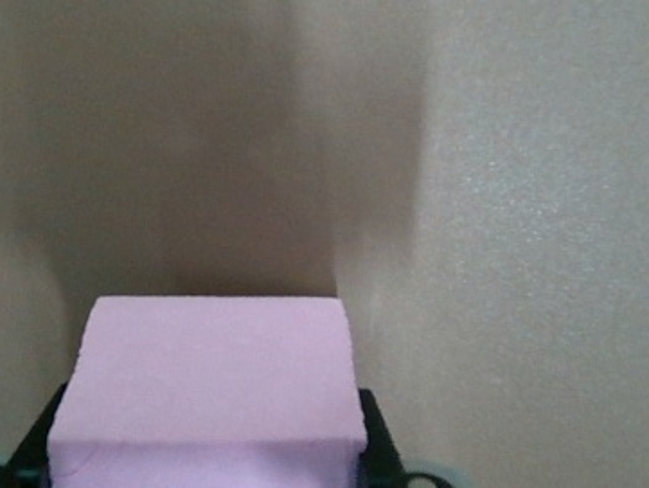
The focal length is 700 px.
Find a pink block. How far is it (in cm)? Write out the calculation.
Pixel: (205, 442)
Opposite edges: (49, 451), (360, 451)
Size in the image = 360 − 49 = 311 px
Actual size ≈ 5.4 cm
Depth = focal length × actual size / size in the image = 700 × 5.4 / 311 = 12.2 cm
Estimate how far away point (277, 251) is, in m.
0.18
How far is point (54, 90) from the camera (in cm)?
17.3
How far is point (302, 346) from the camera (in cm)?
14.7
